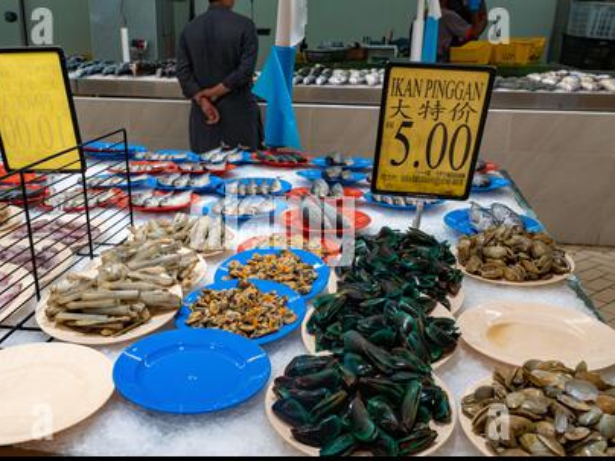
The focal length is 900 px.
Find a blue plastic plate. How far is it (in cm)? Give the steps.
Position in the image: (191, 371)
Edges: (113, 375), (270, 367)
Apparent span = √((270 - 113)² + (375 - 367)²) = 157 px
Physical span ≈ 23.2 cm
Depth = focal length × physical span / apparent span = 900 × 23.2 / 157 = 133.0 cm
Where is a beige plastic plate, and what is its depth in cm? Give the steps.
Position in the image: (315, 452)
Edges: (271, 425), (454, 425)
Apparent span = 454 - 271 = 183 px
Physical span ≈ 24.6 cm
Depth = focal length × physical span / apparent span = 900 × 24.6 / 183 = 121.0 cm
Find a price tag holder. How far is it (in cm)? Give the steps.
Position in the image: (431, 130)
Edges: (410, 195), (451, 66)
Apparent span = √((451 - 410)² + (195 - 66)²) = 135 px
Physical span ≈ 26.1 cm
Depth = focal length × physical span / apparent span = 900 × 26.1 / 135 = 174.0 cm
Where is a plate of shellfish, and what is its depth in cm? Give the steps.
Position in the image: (358, 410)
Edges: (265, 399), (455, 420)
Apparent span = √((455 - 265)² + (420 - 399)²) = 191 px
Physical span ≈ 25.7 cm
Depth = focal length × physical span / apparent span = 900 × 25.7 / 191 = 121.1 cm
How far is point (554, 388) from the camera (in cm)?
122.9
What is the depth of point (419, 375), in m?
1.247
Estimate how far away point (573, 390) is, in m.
1.226
